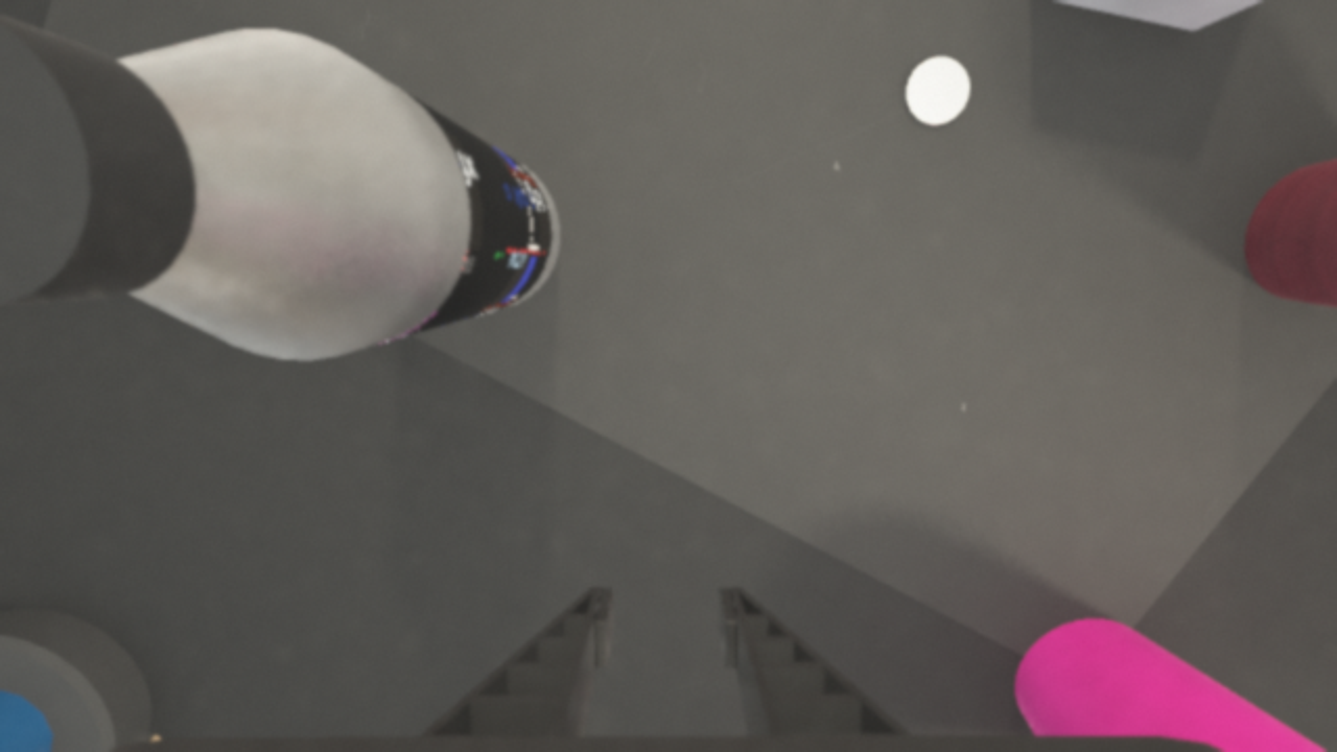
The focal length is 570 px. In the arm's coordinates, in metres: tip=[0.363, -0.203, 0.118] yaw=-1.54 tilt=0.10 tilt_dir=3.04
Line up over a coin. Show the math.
Coin: pixel (936, 90)
Going straight down, the gripper lands at: (669, 462)
Offset right in the image: about 0.096 m
Offset up in the image: about 0.142 m
Image right, in the arm's axes = (cos(yaw), sin(yaw)) = (cos(-1.54), sin(-1.54)) = (0.031, -1.000)
Image up, in the arm's axes = (-sin(yaw), cos(yaw)) = (1.000, 0.031)
Move = offset right * image right + offset up * image up = 0.096 * (0.031, -1.000) + 0.142 * (1.000, 0.031) = (0.145, -0.092) m
Target = tip + move = (0.363, -0.203) + (0.145, -0.092) = (0.508, -0.295) m
Length of the move = sqrt(0.145^2 + (-0.092)^2) = 0.172 m
Already lined up (within 0.02 m)? 0.172 >= 0.02, so no
